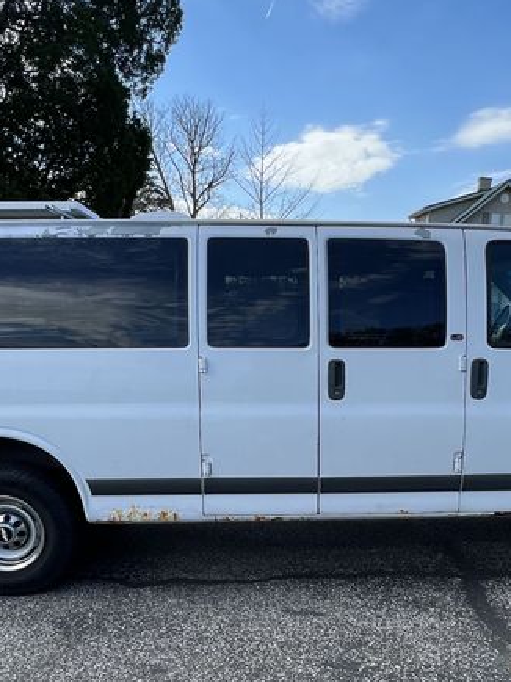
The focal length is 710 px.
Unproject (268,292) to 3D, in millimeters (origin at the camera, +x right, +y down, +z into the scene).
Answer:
(92, -252, 4458)

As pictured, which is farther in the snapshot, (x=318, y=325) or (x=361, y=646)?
(x=318, y=325)

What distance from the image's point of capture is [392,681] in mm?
3239

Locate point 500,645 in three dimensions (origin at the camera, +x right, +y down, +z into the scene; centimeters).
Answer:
(134, 166, 357)

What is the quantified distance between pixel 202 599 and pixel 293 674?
110 cm

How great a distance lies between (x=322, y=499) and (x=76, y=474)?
154 cm

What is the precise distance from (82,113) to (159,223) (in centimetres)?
558

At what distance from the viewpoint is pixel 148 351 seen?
4.39 meters

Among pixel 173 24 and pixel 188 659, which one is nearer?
pixel 188 659

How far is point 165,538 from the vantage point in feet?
18.2

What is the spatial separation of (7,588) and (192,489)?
135 cm

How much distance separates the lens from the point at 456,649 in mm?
3527

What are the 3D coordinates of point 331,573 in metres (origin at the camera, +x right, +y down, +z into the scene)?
(0.53, 1.62, 4.69)

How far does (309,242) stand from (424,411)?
125cm

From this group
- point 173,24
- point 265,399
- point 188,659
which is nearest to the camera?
point 188,659

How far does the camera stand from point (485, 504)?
14.4ft

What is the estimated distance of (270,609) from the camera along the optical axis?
4.11m

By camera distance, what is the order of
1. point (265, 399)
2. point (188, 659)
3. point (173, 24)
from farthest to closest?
point (173, 24)
point (265, 399)
point (188, 659)

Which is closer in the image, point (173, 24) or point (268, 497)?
point (268, 497)

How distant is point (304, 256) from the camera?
14.8ft

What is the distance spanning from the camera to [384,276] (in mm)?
4478

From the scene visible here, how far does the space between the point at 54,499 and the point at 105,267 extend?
4.75 feet

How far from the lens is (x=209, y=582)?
459 centimetres
